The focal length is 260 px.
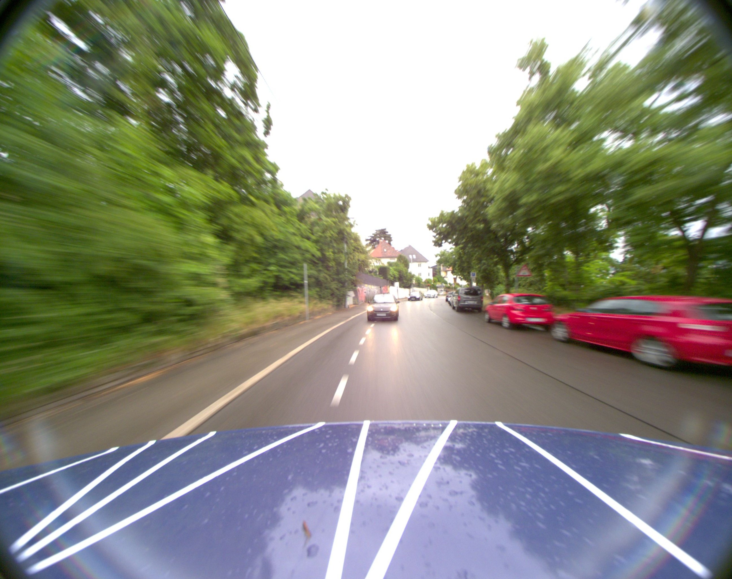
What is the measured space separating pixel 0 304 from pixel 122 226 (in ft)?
6.32

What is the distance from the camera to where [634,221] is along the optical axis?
7.69 meters

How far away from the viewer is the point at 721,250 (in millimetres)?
11577

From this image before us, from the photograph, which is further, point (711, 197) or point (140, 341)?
point (711, 197)

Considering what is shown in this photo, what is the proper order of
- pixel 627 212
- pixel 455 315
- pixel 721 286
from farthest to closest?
pixel 455 315 > pixel 721 286 > pixel 627 212

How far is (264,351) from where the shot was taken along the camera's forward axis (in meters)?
7.21

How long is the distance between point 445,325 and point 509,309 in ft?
9.97

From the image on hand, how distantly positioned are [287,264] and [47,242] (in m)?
10.6

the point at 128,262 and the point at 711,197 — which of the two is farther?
the point at 711,197

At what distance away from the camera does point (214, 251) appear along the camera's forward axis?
890 cm

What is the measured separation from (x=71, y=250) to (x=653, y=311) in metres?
10.8

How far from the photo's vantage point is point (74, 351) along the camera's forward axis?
3.90 metres

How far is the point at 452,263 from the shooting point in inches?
1543

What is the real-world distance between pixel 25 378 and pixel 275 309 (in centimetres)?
683

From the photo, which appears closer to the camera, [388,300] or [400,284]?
[388,300]

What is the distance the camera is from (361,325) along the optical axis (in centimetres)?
1301

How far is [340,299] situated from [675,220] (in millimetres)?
19759

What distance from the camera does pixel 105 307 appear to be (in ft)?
14.5

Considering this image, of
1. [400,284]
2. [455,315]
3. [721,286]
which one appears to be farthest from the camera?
[400,284]

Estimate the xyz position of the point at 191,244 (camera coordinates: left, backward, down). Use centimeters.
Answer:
(474, -692, -127)

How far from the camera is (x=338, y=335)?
9.88 meters

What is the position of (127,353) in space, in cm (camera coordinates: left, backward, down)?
(413, -442, 105)

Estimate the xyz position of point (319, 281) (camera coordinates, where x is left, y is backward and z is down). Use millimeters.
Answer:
(3562, -19097, -839)
